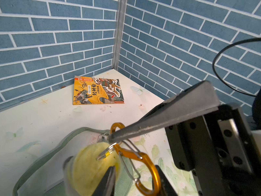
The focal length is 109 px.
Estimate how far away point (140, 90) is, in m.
0.648
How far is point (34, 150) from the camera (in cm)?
32.0
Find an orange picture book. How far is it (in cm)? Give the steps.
Pixel: (97, 90)
Endpoints: (73, 90), (121, 92)
Size in the image = √((121 - 73)² + (92 - 90)²) = 48 px
Real size ≈ 22.5 cm
Distance = focal length × real size / size in the image = 109 × 22.5 / 48 = 51.1 cm
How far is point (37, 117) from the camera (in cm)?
38.9
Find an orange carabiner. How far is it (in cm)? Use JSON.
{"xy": [151, 168], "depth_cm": 7.7}
